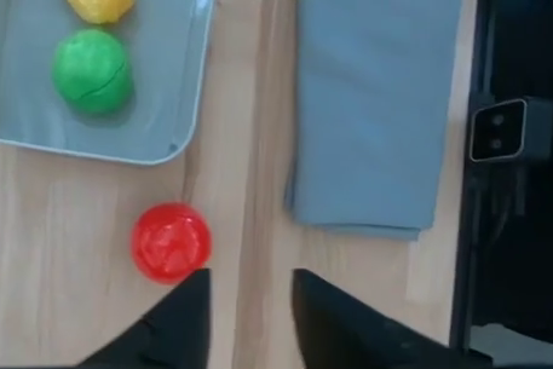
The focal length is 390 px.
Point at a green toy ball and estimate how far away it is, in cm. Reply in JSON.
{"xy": [92, 71], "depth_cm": 23.0}
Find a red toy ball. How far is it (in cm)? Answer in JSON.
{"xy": [171, 241], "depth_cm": 24.6}
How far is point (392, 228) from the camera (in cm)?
30.0
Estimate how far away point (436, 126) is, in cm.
30.8
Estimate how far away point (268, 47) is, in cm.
29.5
